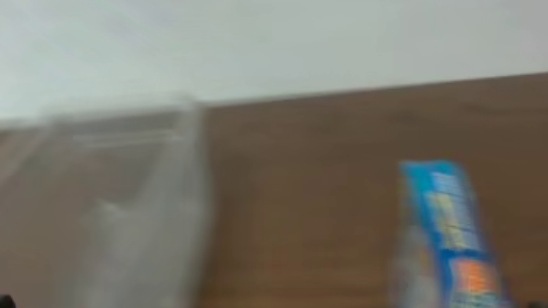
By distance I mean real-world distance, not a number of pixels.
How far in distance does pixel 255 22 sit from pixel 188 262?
300 mm

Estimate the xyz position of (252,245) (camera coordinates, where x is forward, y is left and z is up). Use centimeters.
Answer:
(38.9, 1.7, -7.0)

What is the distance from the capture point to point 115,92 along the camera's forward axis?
618 mm

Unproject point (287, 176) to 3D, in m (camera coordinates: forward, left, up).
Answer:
(0.468, -0.013, -0.021)

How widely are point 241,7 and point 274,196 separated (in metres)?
0.23

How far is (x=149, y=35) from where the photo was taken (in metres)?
0.58

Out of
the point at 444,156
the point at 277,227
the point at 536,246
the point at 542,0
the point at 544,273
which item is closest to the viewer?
the point at 544,273

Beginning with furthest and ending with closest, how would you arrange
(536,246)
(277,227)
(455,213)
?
(277,227), (536,246), (455,213)

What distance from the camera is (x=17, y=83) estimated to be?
62.0 centimetres

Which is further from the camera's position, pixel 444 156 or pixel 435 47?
pixel 435 47

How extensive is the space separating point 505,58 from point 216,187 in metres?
0.37

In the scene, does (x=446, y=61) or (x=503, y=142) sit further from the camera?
(x=446, y=61)

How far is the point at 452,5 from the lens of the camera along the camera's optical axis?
55.8cm

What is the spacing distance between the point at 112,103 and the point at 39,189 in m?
0.16

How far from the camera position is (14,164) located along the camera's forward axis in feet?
1.80

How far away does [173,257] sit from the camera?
0.36 meters

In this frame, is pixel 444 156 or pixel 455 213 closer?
pixel 455 213

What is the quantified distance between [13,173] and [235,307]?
0.33m

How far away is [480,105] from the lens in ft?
1.79

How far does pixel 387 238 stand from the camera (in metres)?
0.38

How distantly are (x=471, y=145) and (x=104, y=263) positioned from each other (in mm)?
342

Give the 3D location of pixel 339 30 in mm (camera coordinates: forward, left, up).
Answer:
(571, -73, 139)

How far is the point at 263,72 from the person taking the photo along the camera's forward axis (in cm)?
59.7
